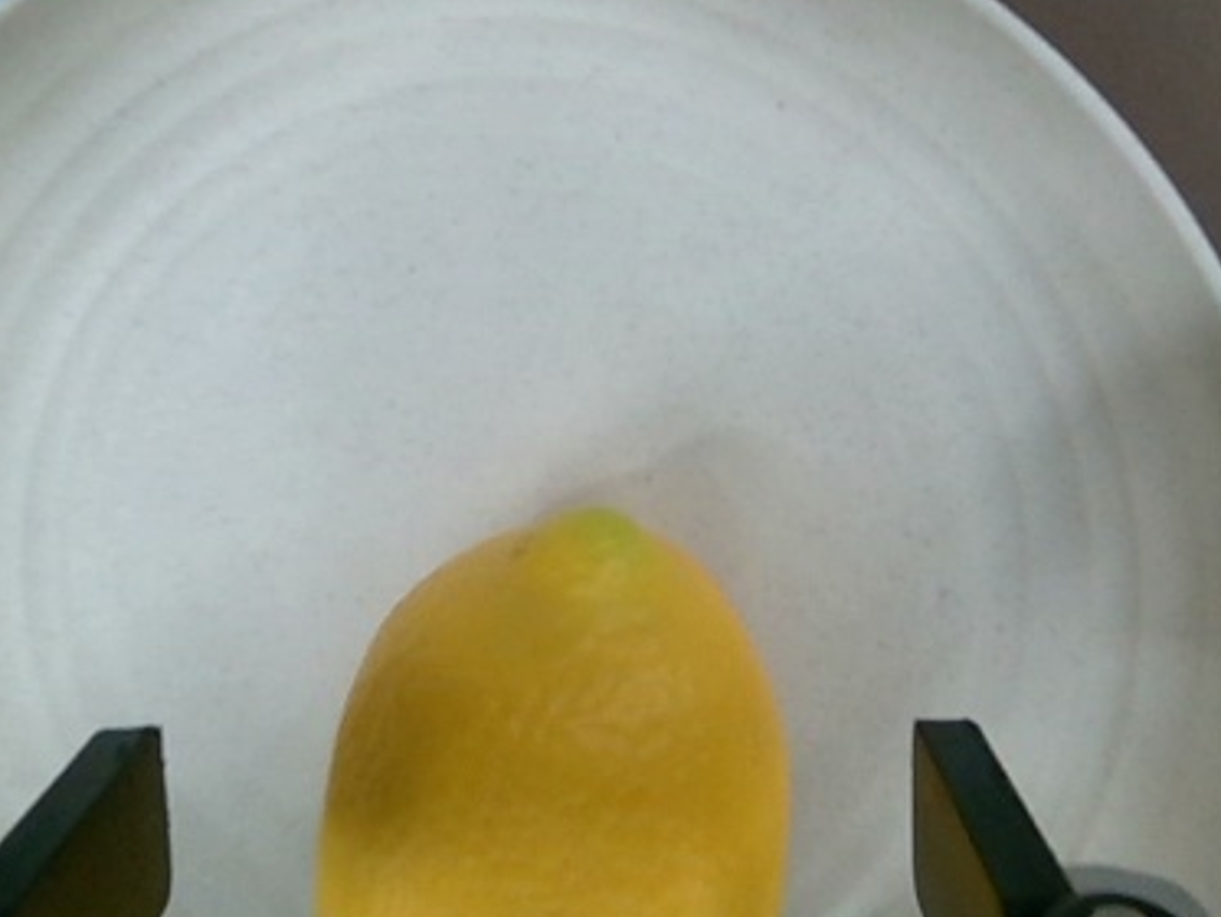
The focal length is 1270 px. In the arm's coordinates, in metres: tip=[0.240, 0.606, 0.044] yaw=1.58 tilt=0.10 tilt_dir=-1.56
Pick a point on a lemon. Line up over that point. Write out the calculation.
Lemon: at (554, 849)
Going straight down, the gripper lands at: (540, 744)
Error right in the picture ~ 0.005 m
Error up in the picture ~ 0.001 m
Picture right, in the arm's axes = (cos(yaw), sin(yaw)) = (cos(1.58), sin(1.58)) = (-0.009, 1.000)
Picture up, in the arm's axes = (-sin(yaw), cos(yaw)) = (-1.000, -0.009)
Move = error right * picture right + error up * picture up = 0.005 * (-0.009, 1.000) + 0.001 * (-1.000, -0.009) = (-0.001, 0.005) m
Target = tip + move = (0.240, 0.606) + (-0.001, 0.005) = (0.239, 0.611) m
Distance to move = sqrt((-0.001)**2 + 0.005**2) = 0.005 m
Lined up already (within 0.02 m)? 0.005 < 0.02, so yes
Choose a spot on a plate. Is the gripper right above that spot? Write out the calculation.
Plate: at (423, 188)
Going straight down, the gripper lands at: (540, 744)
Error right in the picture ~ -0.020 m
Error up in the picture ~ 0.070 m
Picture right, in the arm's axes = (cos(yaw), sin(yaw)) = (cos(1.58), sin(1.58)) = (-0.009, 1.000)
Picture up, in the arm's axes = (-sin(yaw), cos(yaw)) = (-1.000, -0.009)
Move = error right * picture right + error up * picture up = -0.020 * (-0.009, 1.000) + 0.070 * (-1.000, -0.009) = (-0.070, -0.021) m
Target = tip + move = (0.240, 0.606) + (-0.070, -0.021) = (0.170, 0.585) m
Distance to move = sqrt((-0.070)**2 + (-0.021)**2) = 0.073 m
Lined up (within 0.02 m)? 0.073 >= 0.02, so no
